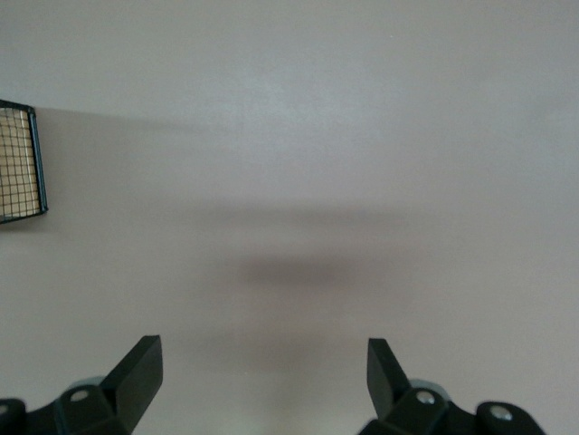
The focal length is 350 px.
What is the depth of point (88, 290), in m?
0.555
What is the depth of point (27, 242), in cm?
54.0
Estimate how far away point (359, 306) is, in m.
0.561
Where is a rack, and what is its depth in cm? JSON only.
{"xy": [20, 163], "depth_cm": 49.3}
